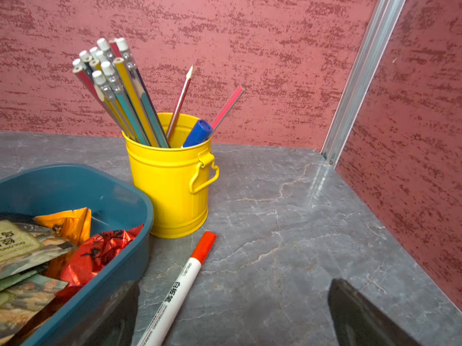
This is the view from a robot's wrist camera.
required lateral move for the dark teal storage box at pixel (54, 187): left
required lateral move for the red-and-white marker pen at pixel (176, 295): left
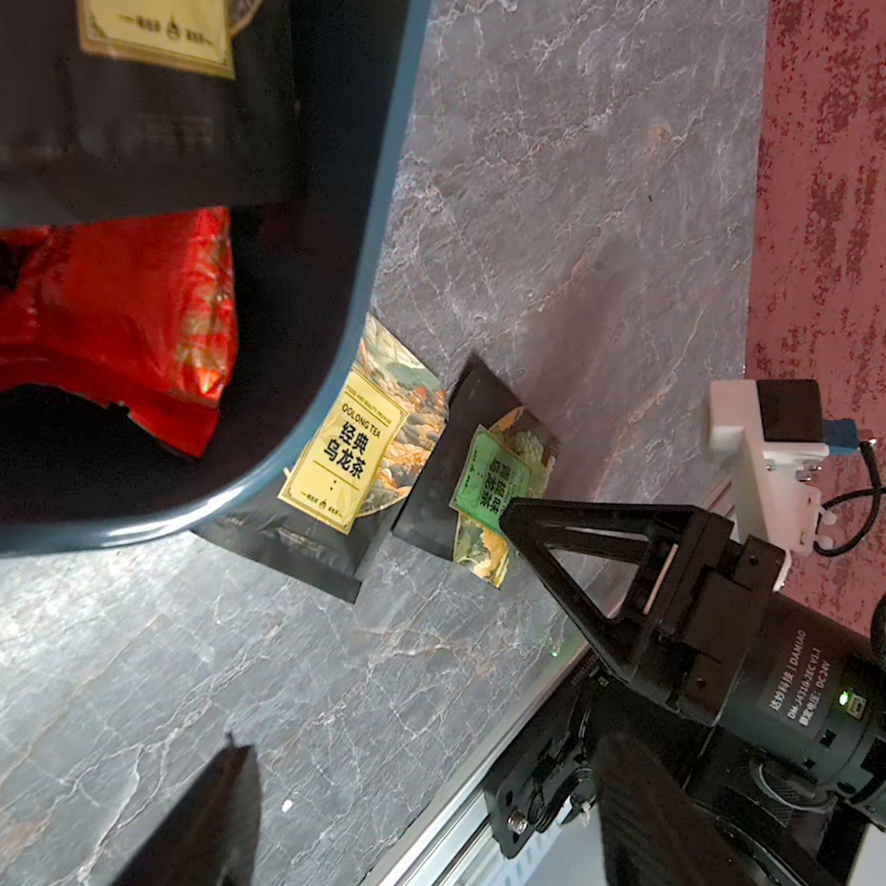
required lateral move for the green-label bag at pixel (483, 476): right
required lateral move for the yellow label at pixel (134, 38): left
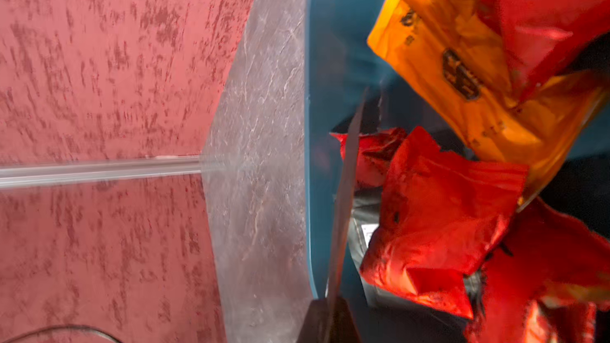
required lateral move for the flat sachet at pixel (370, 167): right
required lateral move for the orange packet at pixel (469, 74): right
